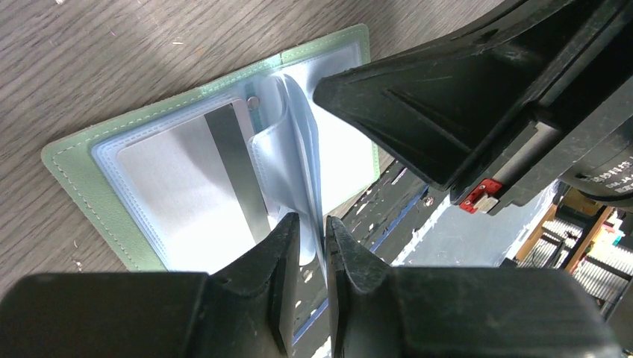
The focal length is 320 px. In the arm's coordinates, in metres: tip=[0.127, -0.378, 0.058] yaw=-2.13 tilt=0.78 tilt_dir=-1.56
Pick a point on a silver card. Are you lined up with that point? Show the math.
Silver card: at (171, 194)
Where the gripper would land if lowered straight down: (289, 205)
Gap right in the picture ≈ -0.047 m
Gap up in the picture ≈ 0.012 m
Picture right, in the arm's axes = (cos(yaw), sin(yaw)) = (cos(-2.13), sin(-2.13)) = (-0.531, -0.848)
Picture up, in the arm's axes = (-sin(yaw), cos(yaw)) = (0.848, -0.531)
Move = gap right × picture right + gap up × picture up = -0.047 × (-0.531, -0.848) + 0.012 × (0.848, -0.531) = (0.035, 0.033) m
New position = tip + move = (0.127, -0.378) + (0.035, 0.033) = (0.162, -0.345) m
Distance to move = √(0.035² + 0.033²) = 0.048 m
Lined up (within 0.02 m)? 0.048 ≥ 0.02, so no
